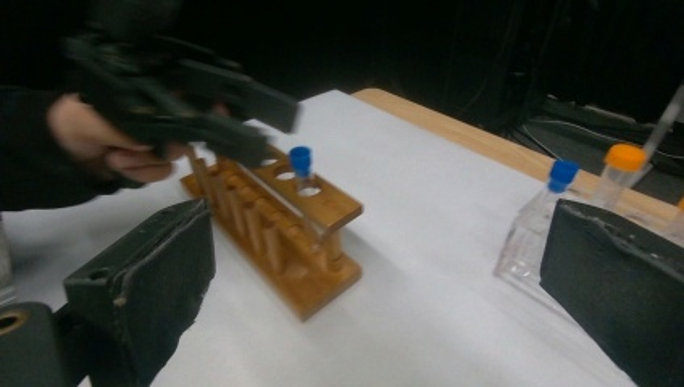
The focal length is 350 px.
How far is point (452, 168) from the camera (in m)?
0.447
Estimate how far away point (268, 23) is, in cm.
121.8
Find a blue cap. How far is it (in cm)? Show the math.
Location: (563, 170)
Endpoints: (553, 191), (568, 161)
Apparent size = √((568 - 553)² + (191 - 161)²) = 34 px
Real size ≈ 2.3 cm
Depth = focal length · real size / apparent size = 350 · 2.3 / 34 = 23.7 cm
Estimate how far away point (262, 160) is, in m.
0.201
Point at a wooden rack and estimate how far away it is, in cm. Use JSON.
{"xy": [291, 221], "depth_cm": 35.2}
